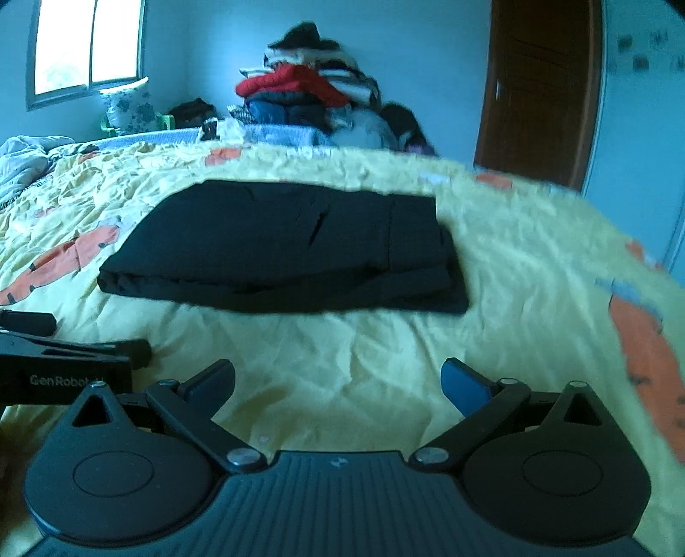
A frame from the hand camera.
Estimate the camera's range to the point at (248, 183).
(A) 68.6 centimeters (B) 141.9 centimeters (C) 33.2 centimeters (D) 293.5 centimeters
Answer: (C) 33.2 centimeters
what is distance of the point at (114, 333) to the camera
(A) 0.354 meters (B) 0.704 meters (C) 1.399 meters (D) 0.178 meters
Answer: (D) 0.178 meters
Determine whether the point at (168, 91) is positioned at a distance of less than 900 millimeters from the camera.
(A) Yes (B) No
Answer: (B) No
